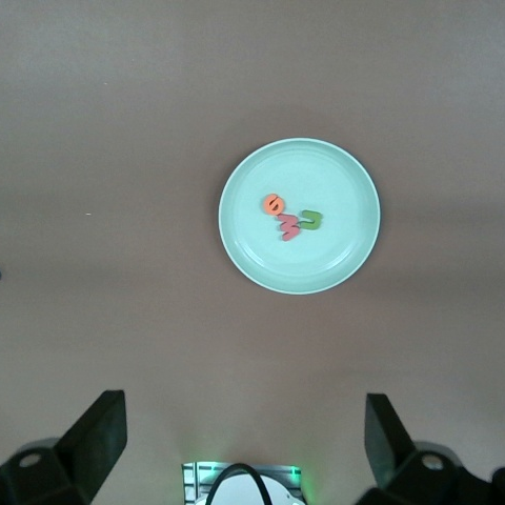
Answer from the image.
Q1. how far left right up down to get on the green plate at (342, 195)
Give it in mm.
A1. 97 millimetres to the right; 93 millimetres up

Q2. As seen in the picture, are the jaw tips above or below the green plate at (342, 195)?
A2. below

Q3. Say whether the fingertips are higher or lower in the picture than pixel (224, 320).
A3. lower

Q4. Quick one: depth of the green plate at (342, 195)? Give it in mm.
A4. 508 millimetres

